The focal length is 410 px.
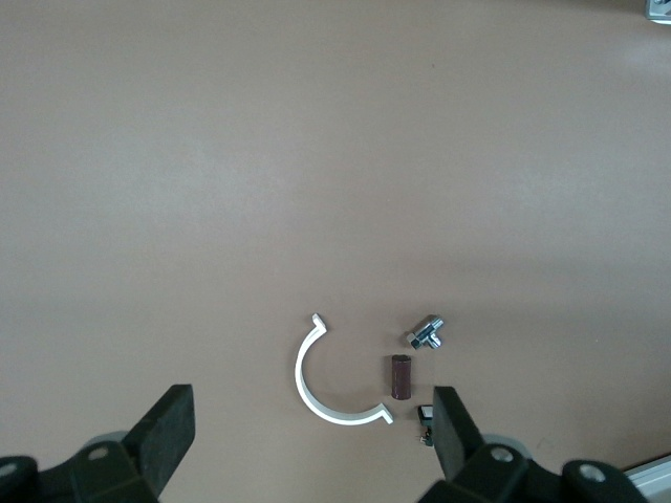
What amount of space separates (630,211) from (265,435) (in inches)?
25.81

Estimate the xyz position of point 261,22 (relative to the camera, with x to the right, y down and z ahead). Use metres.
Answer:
(-0.110, -0.334, 0.577)

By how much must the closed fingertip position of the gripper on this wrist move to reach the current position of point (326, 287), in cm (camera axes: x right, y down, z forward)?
(-0.8, -1.5, 44.8)

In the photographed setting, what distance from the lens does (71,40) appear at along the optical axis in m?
0.576

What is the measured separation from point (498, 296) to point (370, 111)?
33.6 cm

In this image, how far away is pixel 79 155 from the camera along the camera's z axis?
1.938 ft

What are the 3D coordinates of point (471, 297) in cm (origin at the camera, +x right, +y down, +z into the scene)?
(20.1, 6.2, 61.7)

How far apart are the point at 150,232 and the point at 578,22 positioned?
69.5 centimetres

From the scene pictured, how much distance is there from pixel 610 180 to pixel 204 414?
2.339 ft

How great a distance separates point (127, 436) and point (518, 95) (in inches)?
25.25

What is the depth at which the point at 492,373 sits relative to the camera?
0.628 m

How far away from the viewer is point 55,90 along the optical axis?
582 mm

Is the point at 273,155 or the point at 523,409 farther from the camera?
the point at 523,409

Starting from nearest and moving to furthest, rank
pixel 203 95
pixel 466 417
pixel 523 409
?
pixel 466 417
pixel 203 95
pixel 523 409

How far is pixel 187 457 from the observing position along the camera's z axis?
0.635 m

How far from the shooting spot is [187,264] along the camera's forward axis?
23.89 inches

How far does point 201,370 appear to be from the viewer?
62.2 cm

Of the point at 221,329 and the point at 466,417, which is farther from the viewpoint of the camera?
the point at 221,329

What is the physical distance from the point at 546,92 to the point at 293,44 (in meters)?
0.376

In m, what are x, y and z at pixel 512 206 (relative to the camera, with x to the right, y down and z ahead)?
(0.259, -0.073, 0.605)

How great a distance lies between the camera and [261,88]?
1.919 feet

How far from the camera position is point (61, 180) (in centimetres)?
59.4

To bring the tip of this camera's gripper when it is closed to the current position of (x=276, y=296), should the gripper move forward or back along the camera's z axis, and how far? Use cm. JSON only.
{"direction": "forward", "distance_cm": 44.9}

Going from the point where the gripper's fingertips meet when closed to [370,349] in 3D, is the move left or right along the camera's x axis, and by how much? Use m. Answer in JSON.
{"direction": "right", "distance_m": 0.059}

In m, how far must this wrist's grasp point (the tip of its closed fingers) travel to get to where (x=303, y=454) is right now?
0.536

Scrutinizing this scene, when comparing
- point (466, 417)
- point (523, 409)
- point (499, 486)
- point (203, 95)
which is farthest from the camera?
point (523, 409)
